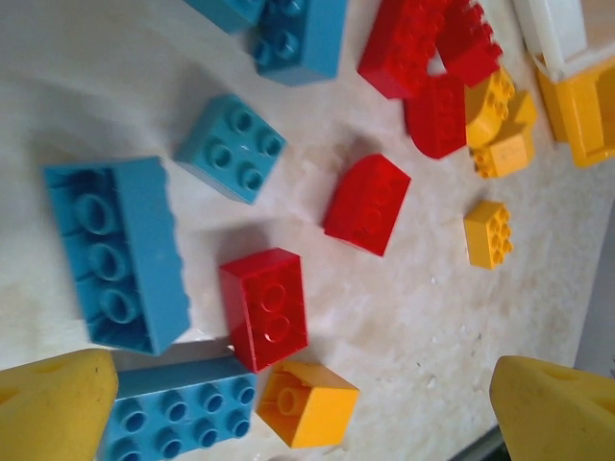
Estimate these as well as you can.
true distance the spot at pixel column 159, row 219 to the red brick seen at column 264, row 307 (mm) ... 66
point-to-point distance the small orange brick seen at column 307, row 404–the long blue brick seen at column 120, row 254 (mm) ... 116
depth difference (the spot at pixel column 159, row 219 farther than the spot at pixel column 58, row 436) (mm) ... 48
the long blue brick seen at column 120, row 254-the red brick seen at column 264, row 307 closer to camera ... long blue brick
